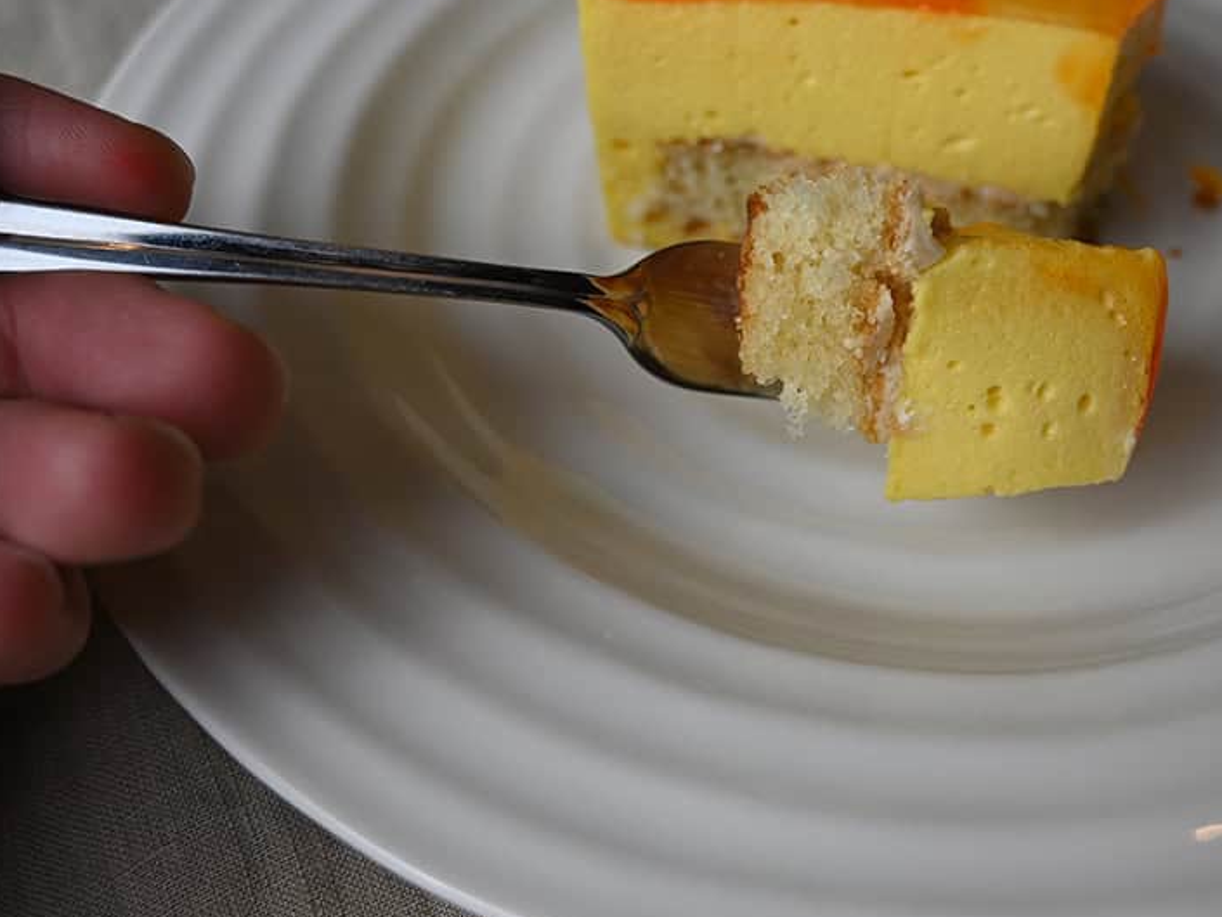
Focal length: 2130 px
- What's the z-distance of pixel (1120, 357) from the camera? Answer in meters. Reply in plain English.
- It's about 0.284 m away.
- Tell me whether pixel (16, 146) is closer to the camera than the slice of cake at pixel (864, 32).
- Yep
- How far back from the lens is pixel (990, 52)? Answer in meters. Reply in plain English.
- 0.325 m from the camera.
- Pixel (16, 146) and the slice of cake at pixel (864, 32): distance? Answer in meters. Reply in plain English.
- It comes to 0.122 m.
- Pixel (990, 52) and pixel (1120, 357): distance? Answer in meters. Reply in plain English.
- Approximately 0.064 m.
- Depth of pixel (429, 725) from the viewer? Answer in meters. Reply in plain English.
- Somewhere near 0.243 m.
